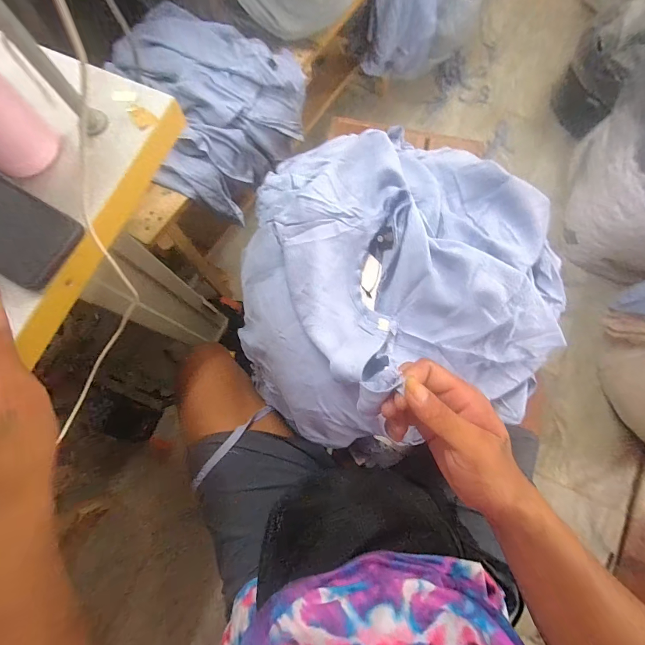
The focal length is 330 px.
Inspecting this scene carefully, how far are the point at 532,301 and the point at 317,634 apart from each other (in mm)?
377

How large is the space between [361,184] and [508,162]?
1.11 metres

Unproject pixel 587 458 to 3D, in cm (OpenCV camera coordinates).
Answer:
(78.4, 40.2, 98.7)

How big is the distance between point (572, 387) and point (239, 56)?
1.21 m

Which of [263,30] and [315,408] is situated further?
[263,30]

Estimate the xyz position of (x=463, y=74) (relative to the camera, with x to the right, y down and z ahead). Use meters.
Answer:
(0.526, -0.921, 1.243)

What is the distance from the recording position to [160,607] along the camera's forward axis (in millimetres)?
895

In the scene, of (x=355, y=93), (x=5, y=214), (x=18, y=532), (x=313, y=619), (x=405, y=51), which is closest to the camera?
(x=18, y=532)

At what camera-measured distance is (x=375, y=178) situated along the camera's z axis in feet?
1.29

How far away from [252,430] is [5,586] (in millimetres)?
291

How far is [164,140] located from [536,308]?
0.45 metres

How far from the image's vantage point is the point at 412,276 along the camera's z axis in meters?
0.36

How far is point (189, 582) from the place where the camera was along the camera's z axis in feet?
3.04

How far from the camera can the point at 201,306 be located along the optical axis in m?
0.81

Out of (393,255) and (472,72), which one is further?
(472,72)

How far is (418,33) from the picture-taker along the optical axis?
91.5cm

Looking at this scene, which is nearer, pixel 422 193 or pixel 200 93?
pixel 422 193

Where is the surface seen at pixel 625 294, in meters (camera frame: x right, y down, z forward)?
(0.845, -0.078, 0.931)

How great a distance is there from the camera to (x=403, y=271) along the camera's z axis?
369mm

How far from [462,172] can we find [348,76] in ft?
3.22

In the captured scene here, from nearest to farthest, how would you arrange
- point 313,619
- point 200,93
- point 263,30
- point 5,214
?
1. point 313,619
2. point 5,214
3. point 200,93
4. point 263,30

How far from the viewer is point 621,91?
37.91 inches

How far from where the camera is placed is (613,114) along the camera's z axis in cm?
99.6
